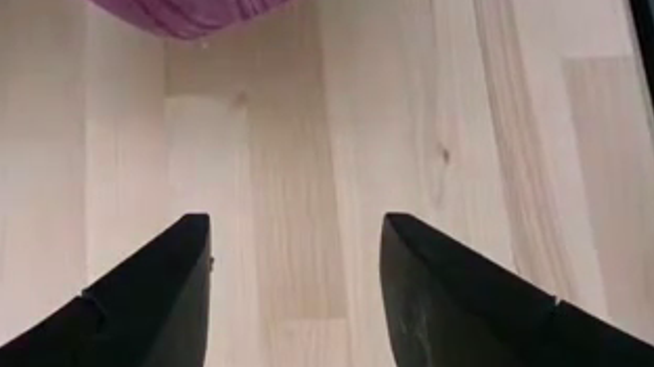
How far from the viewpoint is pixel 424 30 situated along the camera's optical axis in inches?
16.39

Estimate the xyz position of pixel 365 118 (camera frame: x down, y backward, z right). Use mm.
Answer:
(-38, -401, 21)

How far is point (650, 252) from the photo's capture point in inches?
16.09

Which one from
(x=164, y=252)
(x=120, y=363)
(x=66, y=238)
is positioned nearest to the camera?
(x=120, y=363)

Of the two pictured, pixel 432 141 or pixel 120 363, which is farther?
pixel 432 141

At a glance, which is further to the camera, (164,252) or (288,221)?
(288,221)

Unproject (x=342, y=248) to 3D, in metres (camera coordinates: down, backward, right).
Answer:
(0.036, -0.386, 0.007)

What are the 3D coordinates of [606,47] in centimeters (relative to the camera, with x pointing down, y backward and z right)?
(-8.3, -42.9, 16.7)

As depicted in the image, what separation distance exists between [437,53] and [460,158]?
0.213 ft

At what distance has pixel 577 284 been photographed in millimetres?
400

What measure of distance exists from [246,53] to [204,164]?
7.2 centimetres

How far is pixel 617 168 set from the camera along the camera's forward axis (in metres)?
0.414

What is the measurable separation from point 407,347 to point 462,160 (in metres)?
0.311

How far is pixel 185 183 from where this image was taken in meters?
0.382

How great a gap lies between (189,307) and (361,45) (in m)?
0.348

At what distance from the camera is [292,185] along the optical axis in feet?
1.277

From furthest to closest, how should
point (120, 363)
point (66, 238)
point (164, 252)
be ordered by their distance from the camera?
point (66, 238) → point (164, 252) → point (120, 363)

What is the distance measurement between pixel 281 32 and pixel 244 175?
9.1 centimetres

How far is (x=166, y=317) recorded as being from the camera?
0.070m

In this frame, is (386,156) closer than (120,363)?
No

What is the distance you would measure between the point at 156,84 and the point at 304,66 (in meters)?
0.089

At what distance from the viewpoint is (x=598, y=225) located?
1.336 ft

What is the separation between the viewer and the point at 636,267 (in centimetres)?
40.6
